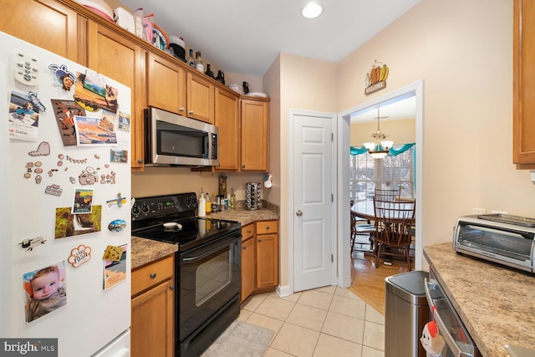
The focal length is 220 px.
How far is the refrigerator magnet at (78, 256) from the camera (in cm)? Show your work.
Opposite edges: (67, 262), (91, 248)
Real size ≈ 9.9 cm
Apparent size = sqrt((91 - 67)^2 + (262 - 248)^2) = 28 px
Distance from the camera = focal length * real size / apparent size = 220 * 9.9 / 28 = 77.8 cm
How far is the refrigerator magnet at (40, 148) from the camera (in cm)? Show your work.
Opposite edges: (28, 152), (50, 151)
Real size ≈ 7.2 cm
Apparent size = sqrt((50 - 28)^2 + (152 - 151)^2) = 22 px
Distance from the camera = focal length * real size / apparent size = 220 * 7.2 / 22 = 72.0 cm
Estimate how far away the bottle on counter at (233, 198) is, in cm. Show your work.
Opposite edges: (232, 188), (233, 209)
Real size ≈ 26.9 cm
Apparent size = sqrt((233 - 232)^2 + (209 - 188)^2) = 21 px
Distance from the camera = focal length * real size / apparent size = 220 * 26.9 / 21 = 281.8 cm
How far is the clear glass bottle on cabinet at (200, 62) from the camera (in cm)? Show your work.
Opposite edges: (199, 51), (200, 72)
Real size ≈ 21.0 cm
Apparent size = sqrt((200 - 199)^2 + (72 - 51)^2) = 21 px
Distance from the camera = focal length * real size / apparent size = 220 * 21.0 / 21 = 220.0 cm
